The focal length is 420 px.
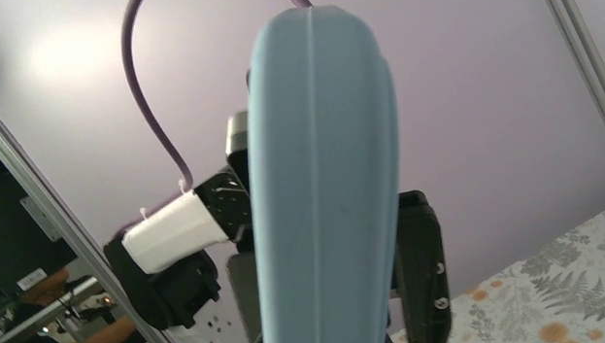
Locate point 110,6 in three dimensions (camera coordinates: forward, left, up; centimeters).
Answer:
(77.1, 34.6, 29.7)

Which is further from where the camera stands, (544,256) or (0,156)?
(0,156)

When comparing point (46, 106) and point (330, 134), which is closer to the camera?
point (330, 134)

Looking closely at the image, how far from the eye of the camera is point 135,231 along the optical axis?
455 millimetres

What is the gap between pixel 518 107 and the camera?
0.795 metres

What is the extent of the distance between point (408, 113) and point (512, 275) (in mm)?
365

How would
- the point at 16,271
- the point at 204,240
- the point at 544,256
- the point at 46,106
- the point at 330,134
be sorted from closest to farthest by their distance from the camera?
the point at 330,134
the point at 204,240
the point at 544,256
the point at 46,106
the point at 16,271

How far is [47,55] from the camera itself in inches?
31.07

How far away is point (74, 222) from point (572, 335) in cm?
89.5

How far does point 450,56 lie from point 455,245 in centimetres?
37.7

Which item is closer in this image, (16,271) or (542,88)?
(542,88)

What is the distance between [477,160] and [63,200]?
0.825m

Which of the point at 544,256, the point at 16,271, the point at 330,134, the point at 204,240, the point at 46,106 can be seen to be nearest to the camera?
the point at 330,134

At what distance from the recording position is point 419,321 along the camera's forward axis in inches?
7.32

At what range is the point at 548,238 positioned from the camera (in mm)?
840

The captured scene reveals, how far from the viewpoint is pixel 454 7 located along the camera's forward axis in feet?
2.508

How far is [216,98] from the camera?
0.798 metres

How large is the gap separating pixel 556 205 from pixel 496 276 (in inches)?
7.88

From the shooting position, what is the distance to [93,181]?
0.832 metres

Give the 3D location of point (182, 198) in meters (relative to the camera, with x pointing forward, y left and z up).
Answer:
(0.386, 0.110, -0.025)

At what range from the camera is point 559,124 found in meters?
0.800

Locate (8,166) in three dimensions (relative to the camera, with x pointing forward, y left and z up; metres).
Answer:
(0.814, 0.561, 0.009)

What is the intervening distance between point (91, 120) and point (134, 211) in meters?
0.191
